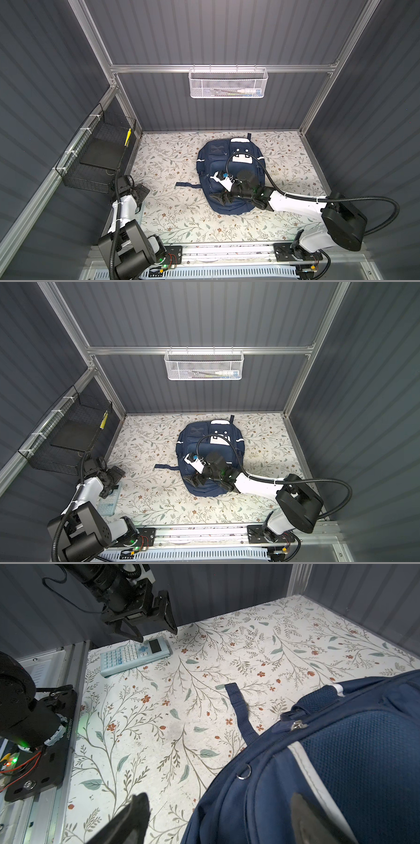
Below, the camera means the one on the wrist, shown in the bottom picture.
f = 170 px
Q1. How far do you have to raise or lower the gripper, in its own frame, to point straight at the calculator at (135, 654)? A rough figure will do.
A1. up by 13 mm

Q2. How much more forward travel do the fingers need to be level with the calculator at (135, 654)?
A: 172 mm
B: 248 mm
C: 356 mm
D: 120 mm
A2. C

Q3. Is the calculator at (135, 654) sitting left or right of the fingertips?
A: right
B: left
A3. B

